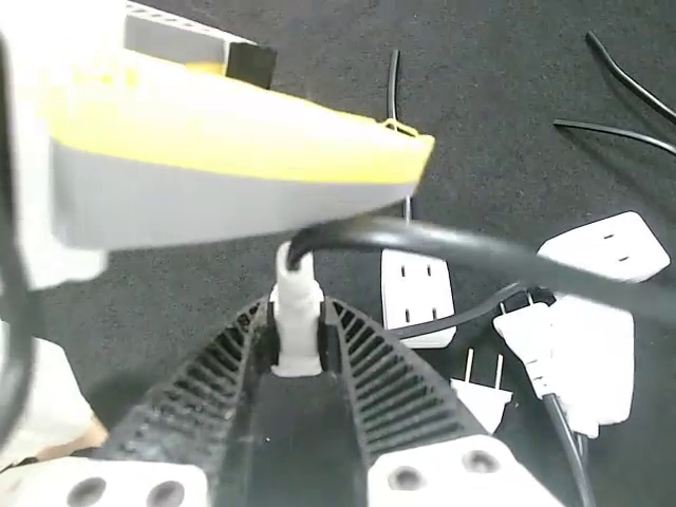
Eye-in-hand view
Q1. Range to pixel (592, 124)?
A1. 26.8 cm

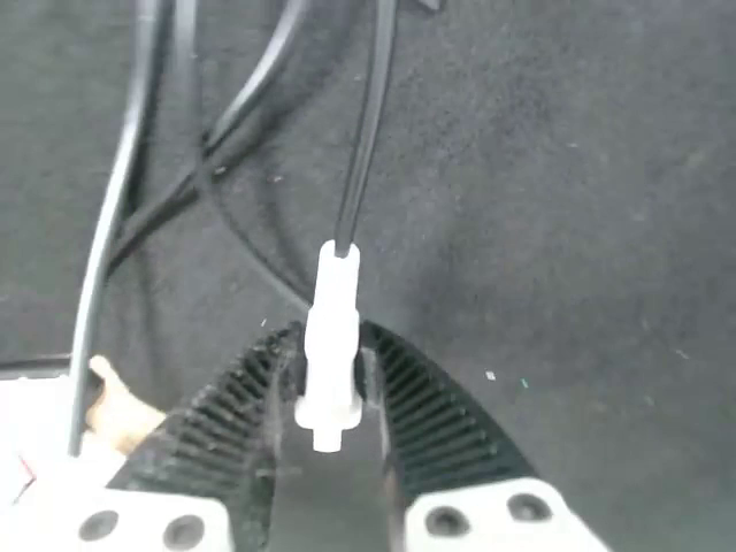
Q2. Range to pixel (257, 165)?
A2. 14.2 cm

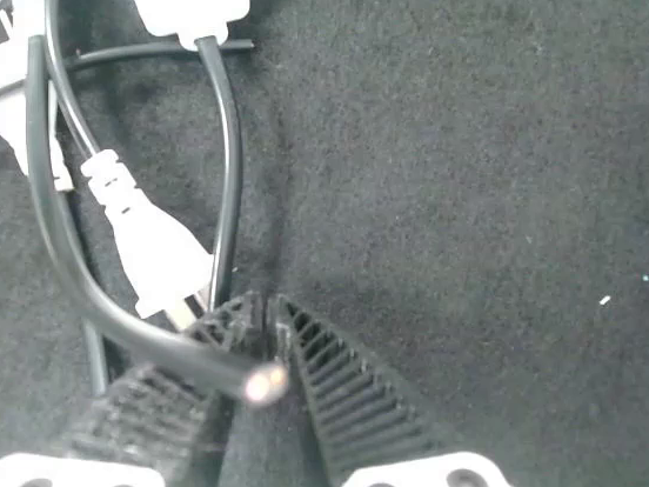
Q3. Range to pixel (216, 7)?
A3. 12.3 cm

